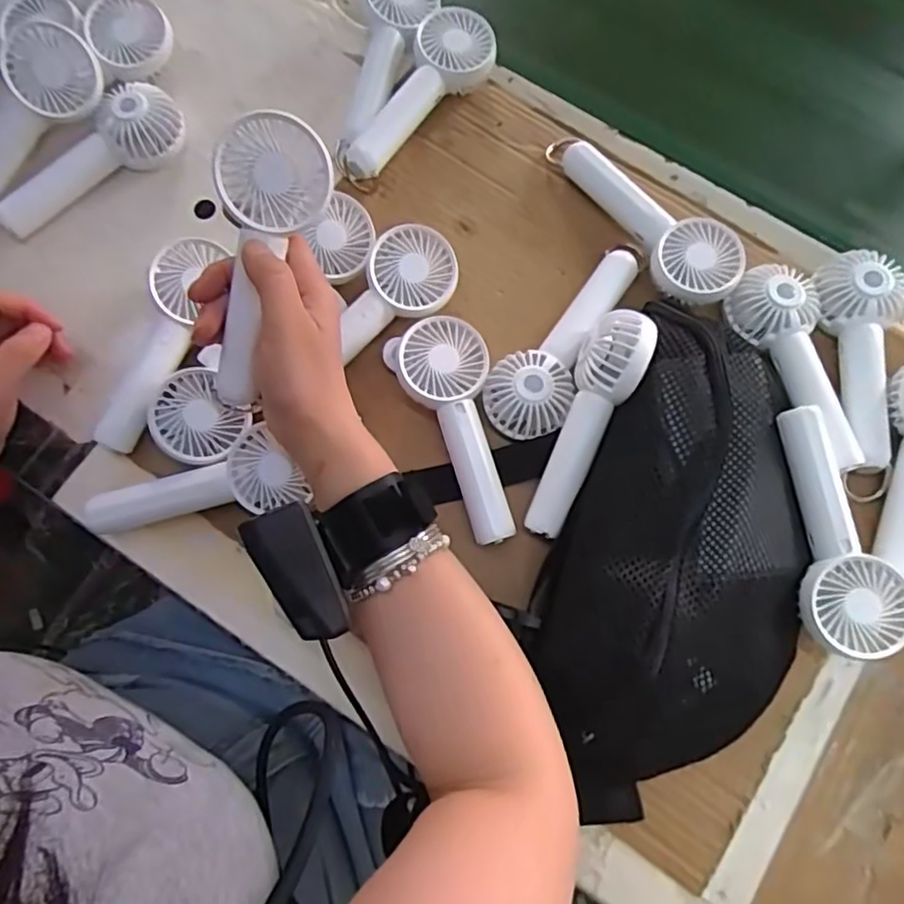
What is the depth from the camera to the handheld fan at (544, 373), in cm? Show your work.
Opposite edges: (612, 249), (518, 440)
Real span across the line of sight ~ 13.9 cm
Span in the image = sqrt((612 - 518)**2 + (440 - 249)**2) = 213 px
Focal length ~ 640 px
Depth = focal length * real span / span in the image = 640 * 13.9 / 213 = 41.8 cm
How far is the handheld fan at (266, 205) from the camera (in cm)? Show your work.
Opposite edges: (253, 111), (253, 403)
Real span across the line of sight ~ 15.5 cm
Span in the image = 403 - 111 = 292 px
Depth = focal length * real span / span in the image = 640 * 15.5 / 292 = 34.0 cm
